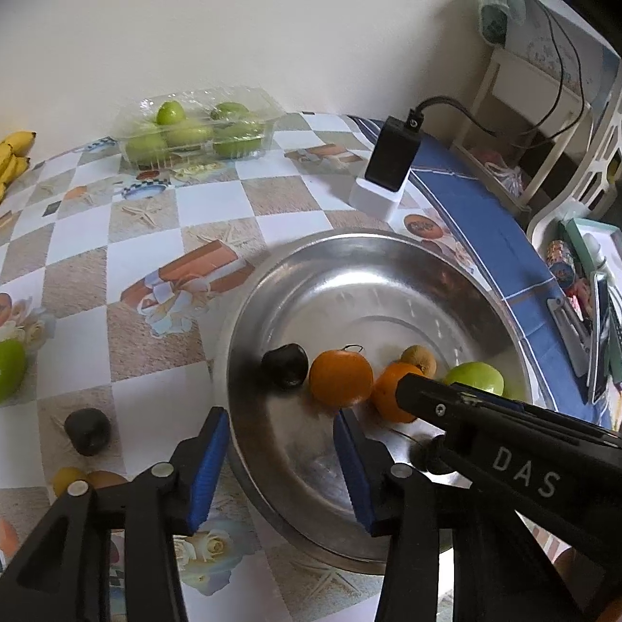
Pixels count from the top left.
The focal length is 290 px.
How far would I have to move to get from the steel bowl located at (369, 242) to the loose orange located at (340, 378) in a straight line?
A) 17 centimetres
B) 11 centimetres
=> B
Who's closer to the camera, the dark fruit or the steel bowl?
A) the steel bowl
B) the dark fruit
=> B
The dark fruit — how wide is it in reality?
A) 5 centimetres
B) 9 centimetres
C) 3 centimetres
D) 16 centimetres
=> C
ok so the loose orange and the black charger, which one is further away from the camera in this shot
A) the black charger
B) the loose orange
=> A
